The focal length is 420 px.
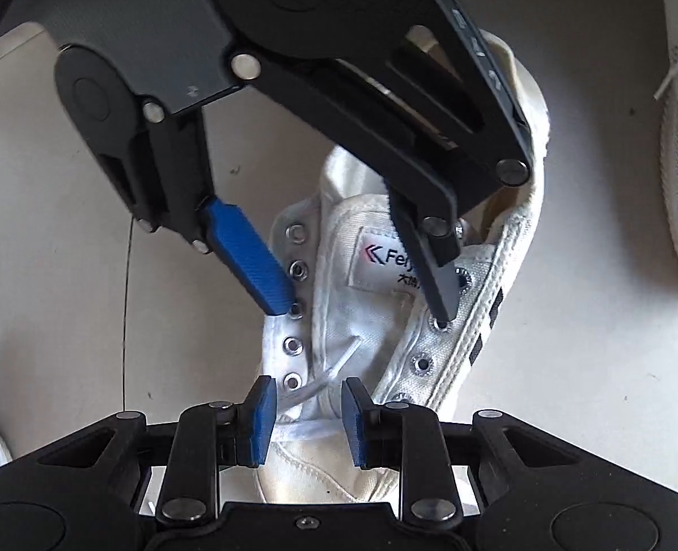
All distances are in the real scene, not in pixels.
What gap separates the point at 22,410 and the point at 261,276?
33.1cm

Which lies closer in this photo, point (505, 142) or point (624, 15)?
point (505, 142)

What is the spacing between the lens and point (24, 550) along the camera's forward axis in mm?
39

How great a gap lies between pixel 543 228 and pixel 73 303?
1.024ft

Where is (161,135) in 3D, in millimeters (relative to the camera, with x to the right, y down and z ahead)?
(-46, -36, 101)

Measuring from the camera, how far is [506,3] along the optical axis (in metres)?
0.19

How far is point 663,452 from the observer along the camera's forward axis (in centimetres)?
15.6

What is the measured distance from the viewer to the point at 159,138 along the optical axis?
0.10 meters

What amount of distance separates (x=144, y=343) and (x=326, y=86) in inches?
8.78

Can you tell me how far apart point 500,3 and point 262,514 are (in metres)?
0.25

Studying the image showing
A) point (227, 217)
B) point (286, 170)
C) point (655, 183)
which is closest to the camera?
point (227, 217)

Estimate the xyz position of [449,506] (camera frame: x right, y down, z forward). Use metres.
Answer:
(0.018, 0.037, 0.062)

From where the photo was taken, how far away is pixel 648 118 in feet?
0.55

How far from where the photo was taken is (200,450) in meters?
0.08

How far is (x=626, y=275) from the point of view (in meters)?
0.17

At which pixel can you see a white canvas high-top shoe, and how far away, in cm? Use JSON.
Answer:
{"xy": [347, 220], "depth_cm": 15.2}

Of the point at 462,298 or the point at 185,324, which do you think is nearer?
the point at 462,298

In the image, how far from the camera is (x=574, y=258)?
0.18m

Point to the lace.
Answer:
[330, 380]
